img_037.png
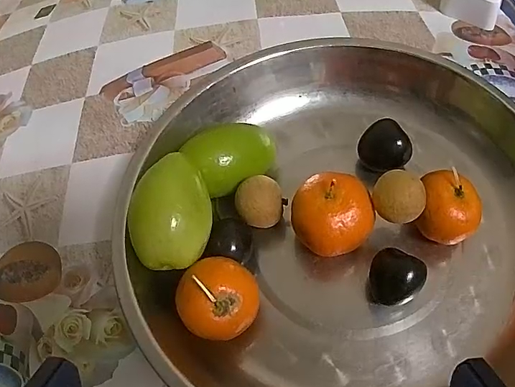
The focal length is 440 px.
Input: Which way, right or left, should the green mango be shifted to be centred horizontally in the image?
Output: Right.
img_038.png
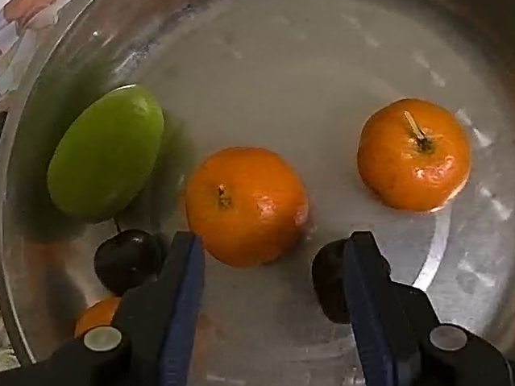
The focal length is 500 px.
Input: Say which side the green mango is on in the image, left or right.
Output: Left.
